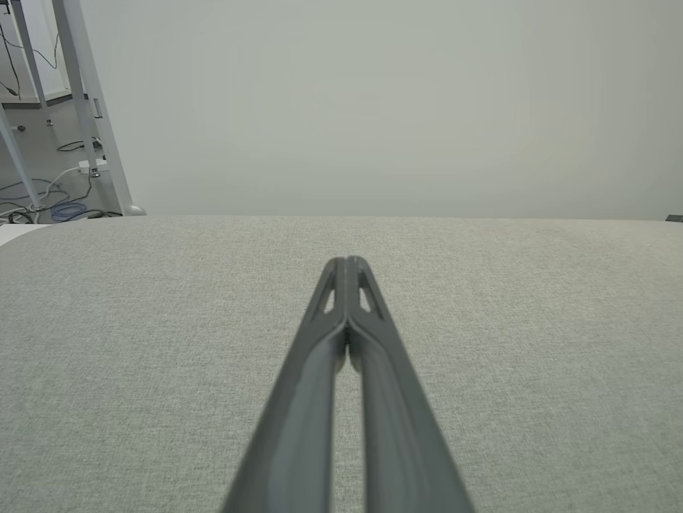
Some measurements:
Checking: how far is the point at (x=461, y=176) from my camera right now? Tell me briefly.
It's about 0.680 m away.
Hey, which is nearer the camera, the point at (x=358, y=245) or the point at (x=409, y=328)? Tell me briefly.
The point at (x=409, y=328) is nearer.
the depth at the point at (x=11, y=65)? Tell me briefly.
I'd say 1.965 m.
